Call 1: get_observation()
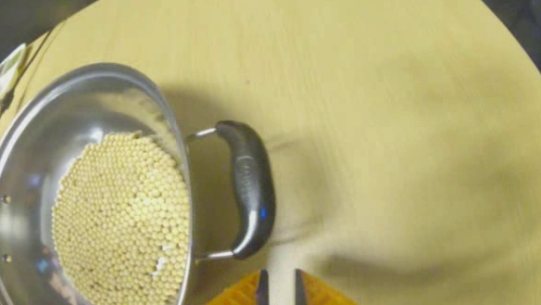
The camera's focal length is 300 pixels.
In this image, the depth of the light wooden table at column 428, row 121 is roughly 19.4 centimetres.
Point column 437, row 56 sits 21.1 centimetres from the camera.
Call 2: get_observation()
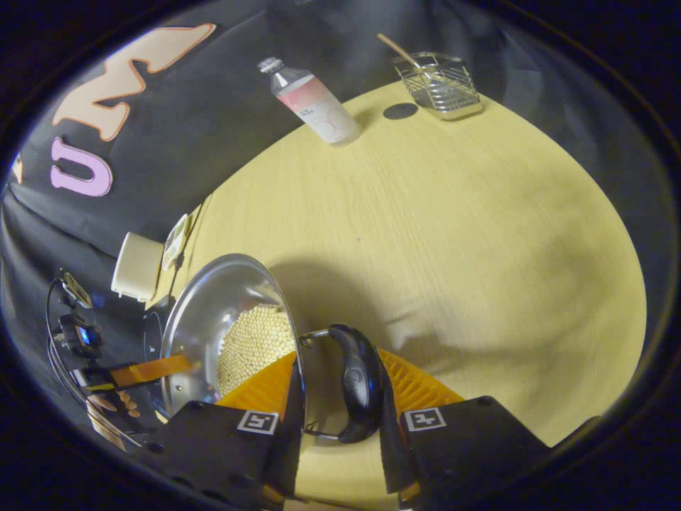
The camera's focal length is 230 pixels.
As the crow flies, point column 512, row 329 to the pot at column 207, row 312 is 31.8 centimetres.
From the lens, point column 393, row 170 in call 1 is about 18.9 centimetres away.
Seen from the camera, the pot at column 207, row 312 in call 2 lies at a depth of 24.3 centimetres.
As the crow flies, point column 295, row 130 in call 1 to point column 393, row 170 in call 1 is 7.9 centimetres.
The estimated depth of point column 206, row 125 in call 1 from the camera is 24.3 centimetres.
